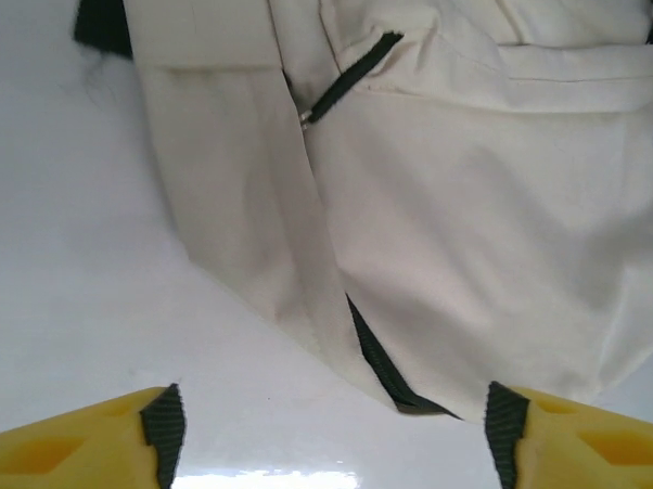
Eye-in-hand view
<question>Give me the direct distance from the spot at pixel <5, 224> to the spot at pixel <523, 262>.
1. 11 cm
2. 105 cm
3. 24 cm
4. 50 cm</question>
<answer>3. 24 cm</answer>
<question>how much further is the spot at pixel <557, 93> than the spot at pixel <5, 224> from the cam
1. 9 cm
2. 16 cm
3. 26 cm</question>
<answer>1. 9 cm</answer>
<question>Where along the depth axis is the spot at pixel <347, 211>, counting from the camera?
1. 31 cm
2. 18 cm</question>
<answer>2. 18 cm</answer>
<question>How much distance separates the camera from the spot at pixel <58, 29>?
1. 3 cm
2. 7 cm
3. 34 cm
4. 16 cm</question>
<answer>4. 16 cm</answer>
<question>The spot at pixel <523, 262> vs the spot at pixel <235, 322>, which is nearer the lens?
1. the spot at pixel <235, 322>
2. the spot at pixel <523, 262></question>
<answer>1. the spot at pixel <235, 322></answer>
